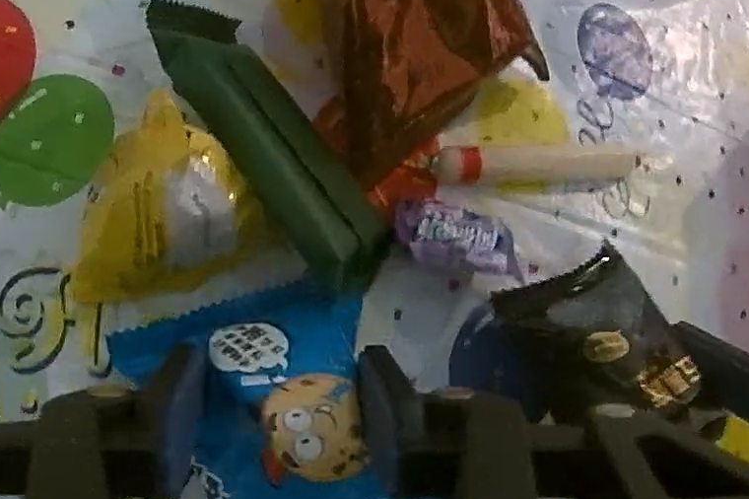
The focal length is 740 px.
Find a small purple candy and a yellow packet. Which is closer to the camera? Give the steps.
Small purple candy: pixel (454, 233), depth: about 20.2 cm
Yellow packet: pixel (164, 208), depth: about 15.9 cm
Comparison: 15.9 < 20.2
Closer: yellow packet
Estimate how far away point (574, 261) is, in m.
0.222
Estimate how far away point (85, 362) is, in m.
0.177
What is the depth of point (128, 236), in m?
0.165
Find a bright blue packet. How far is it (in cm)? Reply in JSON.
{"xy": [292, 405], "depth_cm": 13.5}
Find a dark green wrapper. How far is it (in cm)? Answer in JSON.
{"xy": [262, 129], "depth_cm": 17.3}
